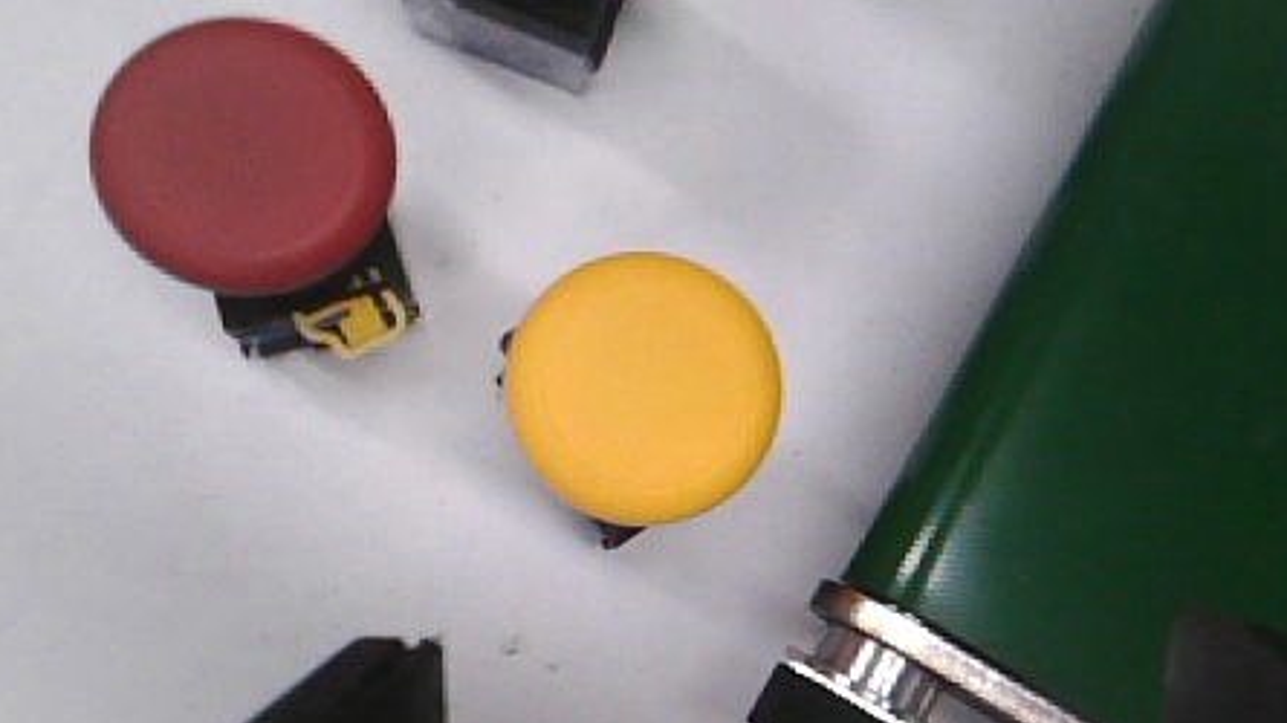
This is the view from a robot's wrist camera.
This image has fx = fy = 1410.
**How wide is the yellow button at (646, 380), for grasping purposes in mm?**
38 mm.

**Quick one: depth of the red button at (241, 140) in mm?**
190 mm.

